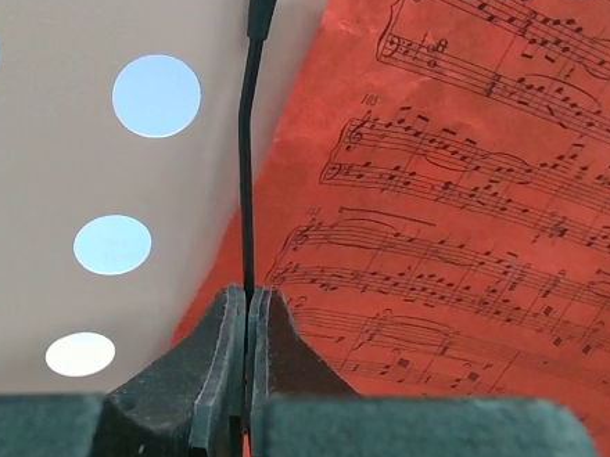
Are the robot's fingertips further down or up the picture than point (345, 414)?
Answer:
up
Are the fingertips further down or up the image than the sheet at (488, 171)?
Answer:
down
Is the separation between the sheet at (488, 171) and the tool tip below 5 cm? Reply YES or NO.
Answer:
NO
